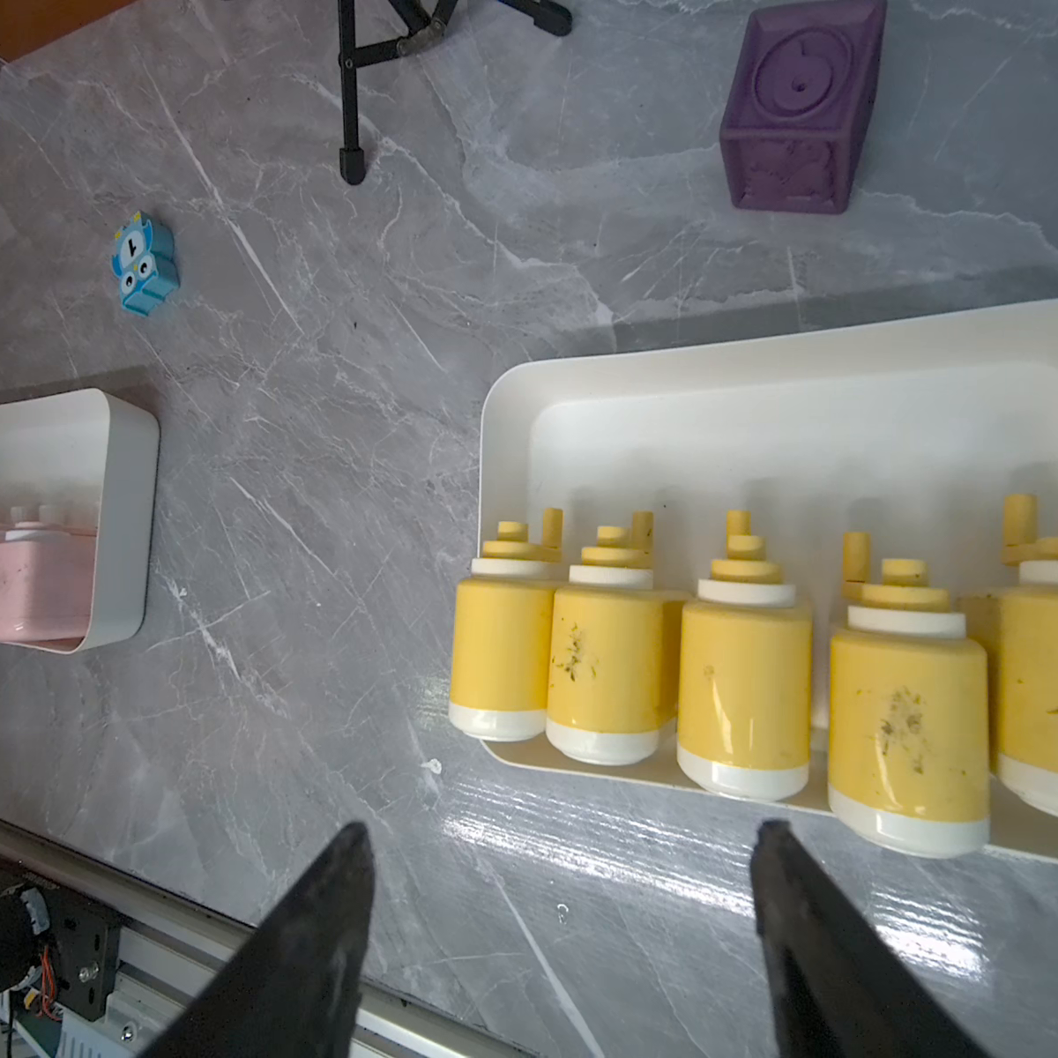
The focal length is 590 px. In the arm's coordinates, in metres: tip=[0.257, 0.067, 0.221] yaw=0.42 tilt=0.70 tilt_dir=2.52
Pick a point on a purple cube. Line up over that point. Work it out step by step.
Purple cube: pixel (802, 97)
Going straight down, the gripper lands at: (705, 718)
Offset right in the picture: about 0.041 m
Offset up in the picture: about 0.234 m
Picture right, in the arm's axes = (cos(yaw), sin(yaw)) = (cos(0.42), sin(0.42)) = (0.913, 0.408)
Picture up, in the arm's axes = (-sin(yaw), cos(yaw)) = (-0.408, 0.913)
Move = offset right * picture right + offset up * picture up = 0.041 * (0.913, 0.408) + 0.234 * (-0.408, 0.913) = (-0.058, 0.230) m
New position = tip + move = (0.257, 0.067) + (-0.058, 0.230) = (0.199, 0.297) m
Length of the move = sqrt((-0.058)^2 + 0.230^2) = 0.237 m
Lined up before the move (within 0.02 m)? 0.237 >= 0.02, so no
